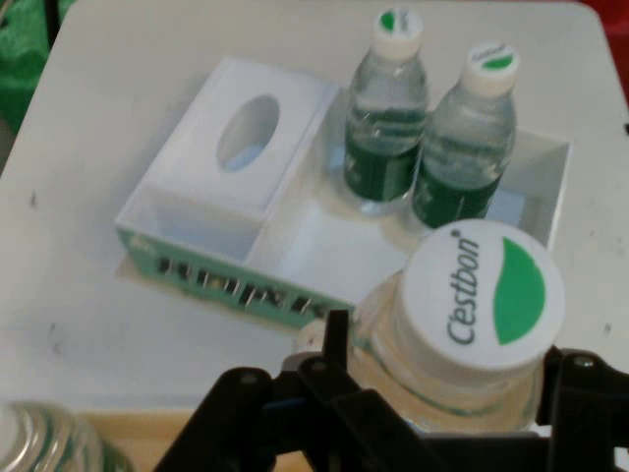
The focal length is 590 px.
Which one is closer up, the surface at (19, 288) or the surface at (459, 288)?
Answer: the surface at (459, 288)
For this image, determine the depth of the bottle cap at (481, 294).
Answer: approx. 0.127m
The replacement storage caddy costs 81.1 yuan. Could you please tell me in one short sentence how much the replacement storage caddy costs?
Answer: The replacement storage caddy costs 81.1 yuan.
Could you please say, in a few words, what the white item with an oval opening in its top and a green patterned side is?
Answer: A tissue box organizer
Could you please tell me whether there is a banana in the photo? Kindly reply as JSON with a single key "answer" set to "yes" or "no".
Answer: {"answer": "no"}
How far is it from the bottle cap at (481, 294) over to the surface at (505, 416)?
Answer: approx. 0.037m
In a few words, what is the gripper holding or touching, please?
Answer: A Cestbon water bottle
